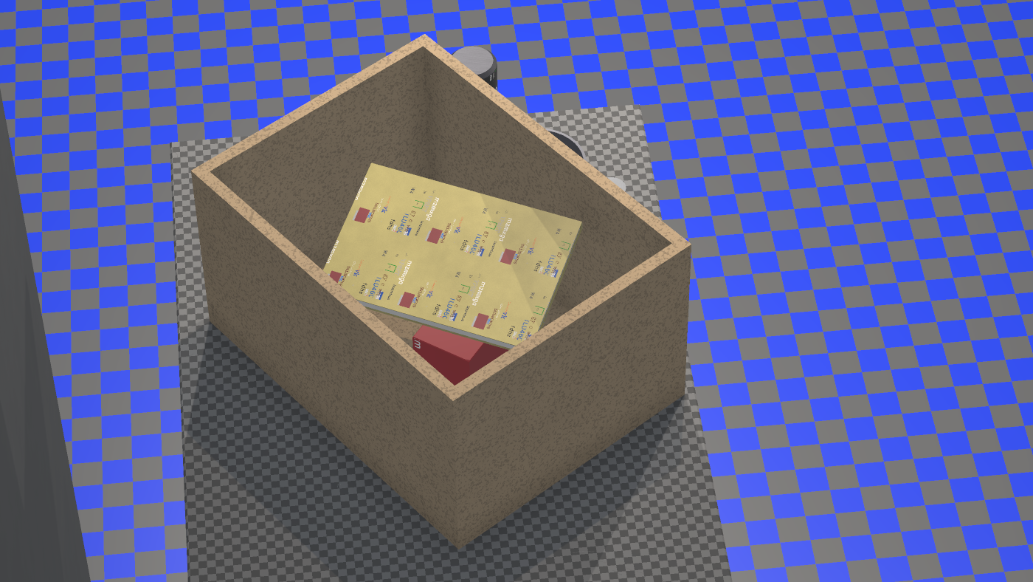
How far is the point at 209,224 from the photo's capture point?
303.8 cm

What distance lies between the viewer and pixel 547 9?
4792 millimetres

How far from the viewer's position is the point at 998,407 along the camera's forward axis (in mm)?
4224

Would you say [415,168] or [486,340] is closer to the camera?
[486,340]

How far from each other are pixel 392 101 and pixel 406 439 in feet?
1.320

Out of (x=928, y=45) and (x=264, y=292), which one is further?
(x=928, y=45)

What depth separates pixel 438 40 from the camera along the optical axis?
4.747 metres

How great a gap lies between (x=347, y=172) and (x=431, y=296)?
24.1 cm

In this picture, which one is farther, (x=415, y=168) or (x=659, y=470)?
(x=415, y=168)

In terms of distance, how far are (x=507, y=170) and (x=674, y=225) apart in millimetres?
1373

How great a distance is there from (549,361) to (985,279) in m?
1.648

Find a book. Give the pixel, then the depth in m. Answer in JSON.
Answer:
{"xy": [451, 257], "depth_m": 2.998}

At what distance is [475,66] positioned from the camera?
3.228 meters

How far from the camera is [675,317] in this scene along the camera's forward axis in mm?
2989

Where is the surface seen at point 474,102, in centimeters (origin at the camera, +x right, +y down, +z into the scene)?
(-4.2, -19.1, 309.8)

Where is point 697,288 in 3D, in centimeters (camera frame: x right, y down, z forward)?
(26.0, -0.4, 438.3)

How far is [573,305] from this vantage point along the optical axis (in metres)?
3.152

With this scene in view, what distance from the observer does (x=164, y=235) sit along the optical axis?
4.465 meters
